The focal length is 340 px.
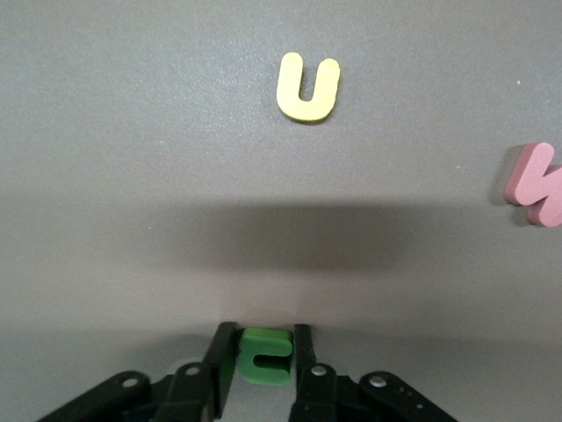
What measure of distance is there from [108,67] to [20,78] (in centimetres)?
3.8

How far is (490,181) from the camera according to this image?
0.467 feet

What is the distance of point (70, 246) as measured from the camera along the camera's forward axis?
0.152 metres

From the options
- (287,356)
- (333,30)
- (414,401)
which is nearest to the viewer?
(414,401)

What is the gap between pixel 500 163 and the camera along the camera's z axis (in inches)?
5.55

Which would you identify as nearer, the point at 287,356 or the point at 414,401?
the point at 414,401

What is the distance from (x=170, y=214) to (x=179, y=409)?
0.081 m

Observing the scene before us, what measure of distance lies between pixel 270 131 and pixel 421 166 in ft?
0.214

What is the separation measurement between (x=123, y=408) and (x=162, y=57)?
128 mm

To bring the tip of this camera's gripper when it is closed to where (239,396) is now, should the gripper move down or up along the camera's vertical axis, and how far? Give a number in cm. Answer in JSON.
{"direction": "down", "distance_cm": 2.5}

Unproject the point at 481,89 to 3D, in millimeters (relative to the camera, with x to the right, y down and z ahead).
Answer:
(80, -51, 136)

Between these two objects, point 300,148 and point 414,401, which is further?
point 300,148

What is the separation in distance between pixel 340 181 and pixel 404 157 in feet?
0.093

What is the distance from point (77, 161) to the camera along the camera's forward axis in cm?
14.6

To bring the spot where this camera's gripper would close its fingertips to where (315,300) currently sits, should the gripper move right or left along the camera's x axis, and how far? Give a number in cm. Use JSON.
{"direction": "right", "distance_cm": 2.5}

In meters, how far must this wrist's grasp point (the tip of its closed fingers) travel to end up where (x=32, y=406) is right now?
0.118

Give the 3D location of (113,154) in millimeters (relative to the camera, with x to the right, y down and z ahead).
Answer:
(-73, -26, 145)

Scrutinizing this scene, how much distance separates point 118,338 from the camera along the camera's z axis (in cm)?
15.9

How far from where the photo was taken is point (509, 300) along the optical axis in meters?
0.151

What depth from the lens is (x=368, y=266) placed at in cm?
15.0

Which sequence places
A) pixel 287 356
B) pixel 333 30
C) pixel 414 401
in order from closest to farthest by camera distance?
1. pixel 414 401
2. pixel 333 30
3. pixel 287 356

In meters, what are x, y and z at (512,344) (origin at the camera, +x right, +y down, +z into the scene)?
(0.105, 0.059, 0.154)

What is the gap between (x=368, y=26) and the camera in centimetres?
13.4

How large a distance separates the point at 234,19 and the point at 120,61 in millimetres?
50

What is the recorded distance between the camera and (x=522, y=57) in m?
0.134

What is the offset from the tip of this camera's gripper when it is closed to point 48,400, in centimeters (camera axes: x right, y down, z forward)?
(-10.5, 2.9, 0.1)

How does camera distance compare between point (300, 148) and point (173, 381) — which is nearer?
point (173, 381)
